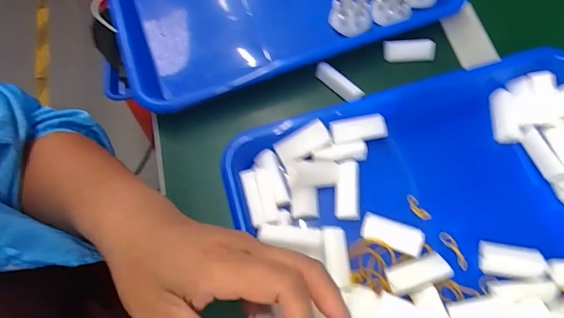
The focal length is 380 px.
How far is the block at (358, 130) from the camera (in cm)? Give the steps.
Endpoints: (331, 135), (386, 125)
Real size ≈ 4.8 cm
Size in pixels = sqrt((386 - 331)^2 + (135 - 125)^2) = 56 px
Depth = focal length * real size / size in pixels = 380 * 4.8 / 56 = 32.6 cm
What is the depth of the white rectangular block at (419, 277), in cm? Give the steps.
Endpoints: (389, 289), (449, 265)
Real size ≈ 4.9 cm
Size in pixels = sqrt((449 - 389)^2 + (289 - 265)^2) = 65 px
Depth = focal length * real size / size in pixels = 380 * 4.9 / 65 = 28.6 cm
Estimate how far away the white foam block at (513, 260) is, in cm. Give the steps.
Endpoints: (478, 257), (548, 267)
Real size ≈ 5.5 cm
Size in pixels = sqrt((548 - 478)^2 + (267 - 257)^2) = 71 px
Depth = focal length * real size / size in pixels = 380 * 5.5 / 71 = 29.4 cm
